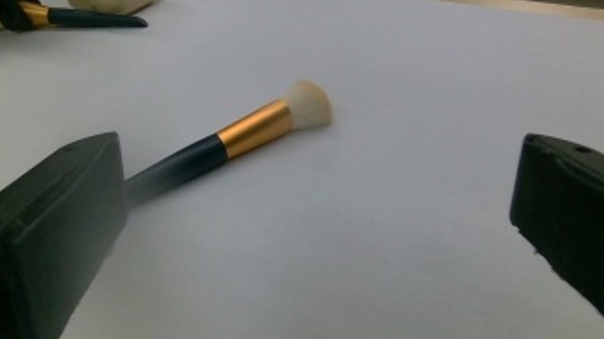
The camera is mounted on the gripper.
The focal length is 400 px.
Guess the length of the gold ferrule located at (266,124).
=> about 1.7 inches
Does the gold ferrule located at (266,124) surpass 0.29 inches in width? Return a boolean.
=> true
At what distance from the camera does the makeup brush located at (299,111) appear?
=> about 9.7 inches
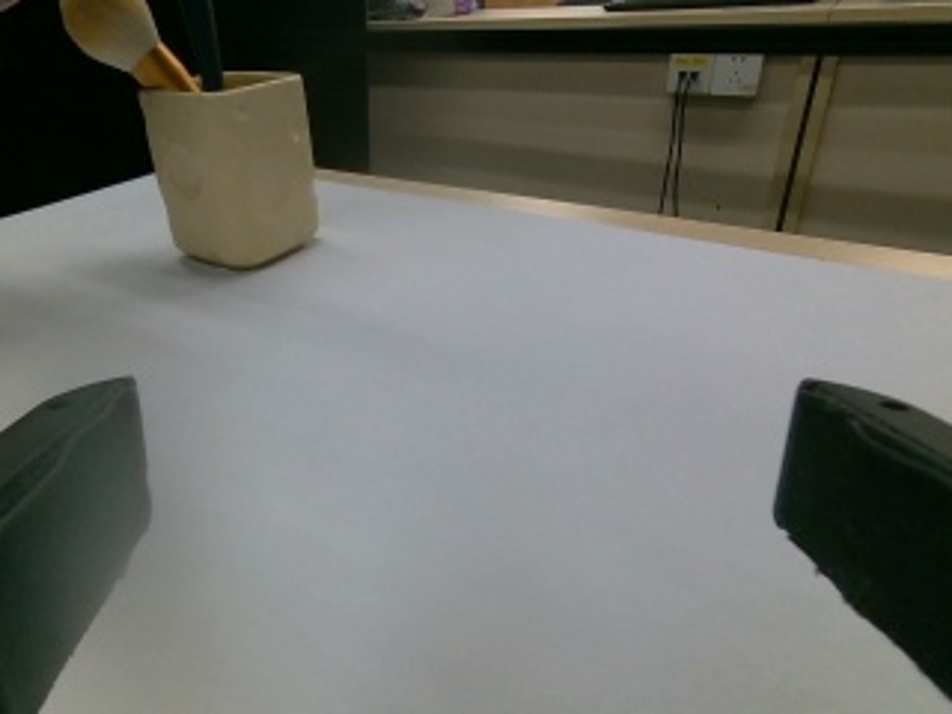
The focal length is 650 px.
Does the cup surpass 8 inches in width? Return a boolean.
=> false
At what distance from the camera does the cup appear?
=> about 14.5 inches
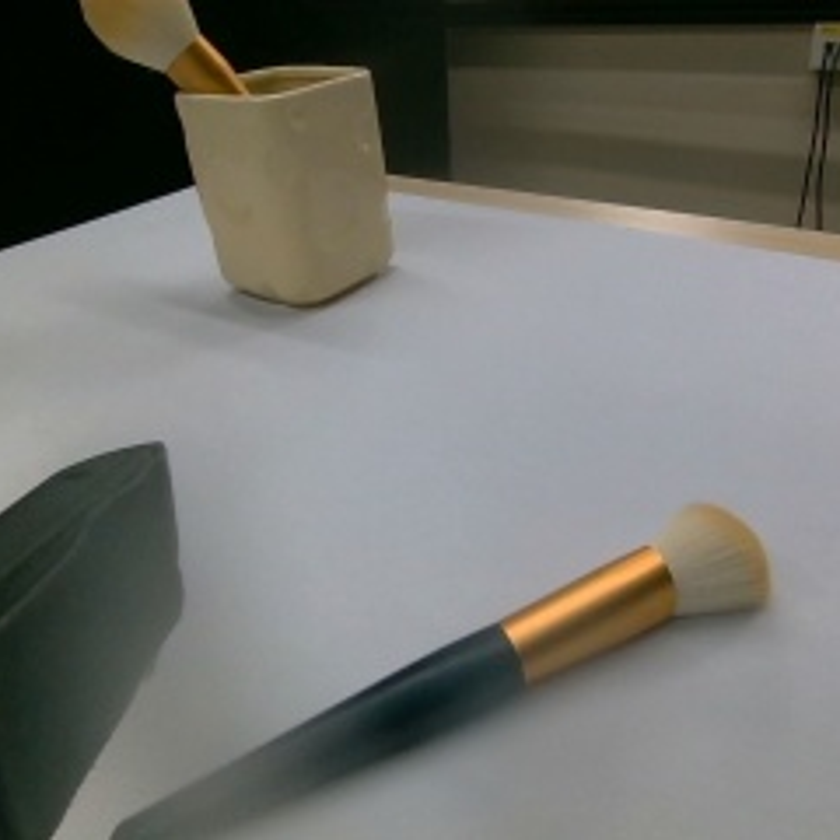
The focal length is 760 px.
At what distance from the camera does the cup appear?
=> about 14.1 inches
